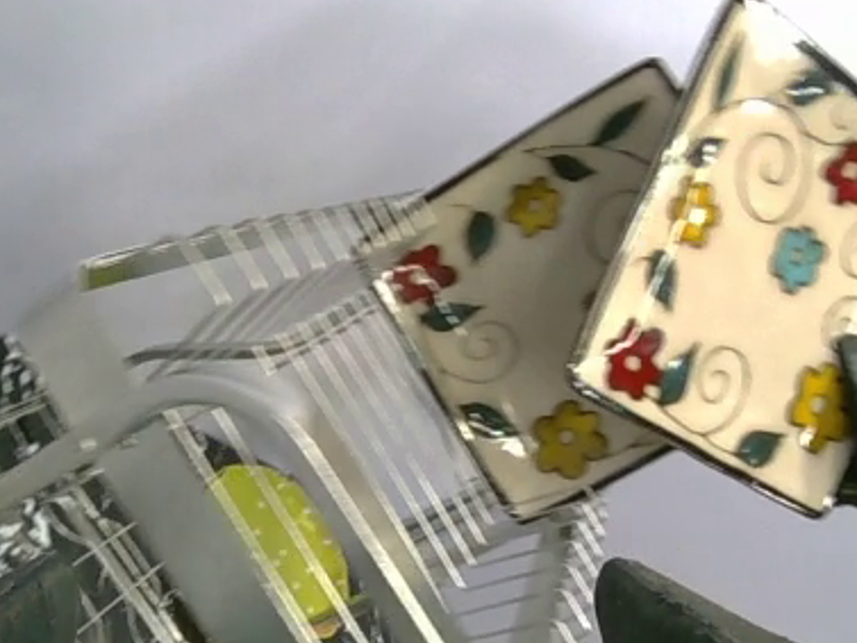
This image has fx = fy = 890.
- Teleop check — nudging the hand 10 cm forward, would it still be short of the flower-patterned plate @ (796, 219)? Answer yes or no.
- Yes
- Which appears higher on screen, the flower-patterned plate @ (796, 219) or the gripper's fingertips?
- The flower-patterned plate @ (796, 219)
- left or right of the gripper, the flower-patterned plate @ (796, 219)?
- Right
